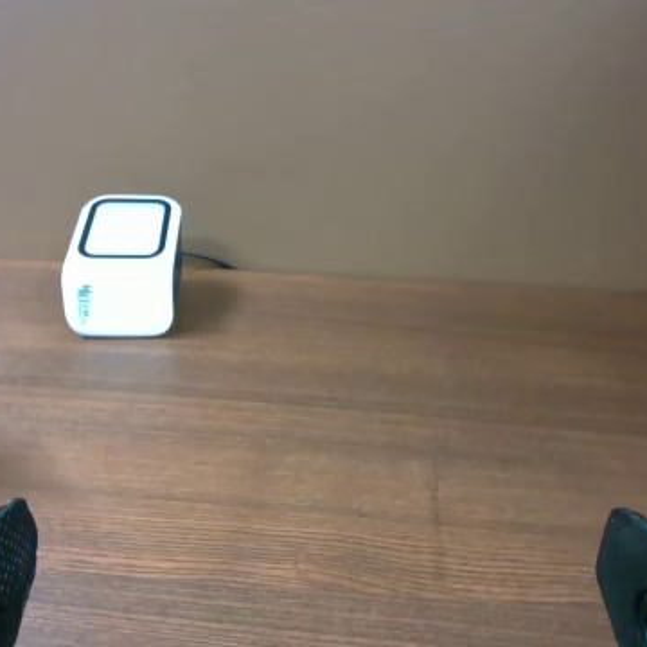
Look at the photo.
> Would it be wrong to say the white scanner is in the right half of the picture?
yes
> Which way should the white scanner be pushed to move it toward the middle of the photo, right or left?
right
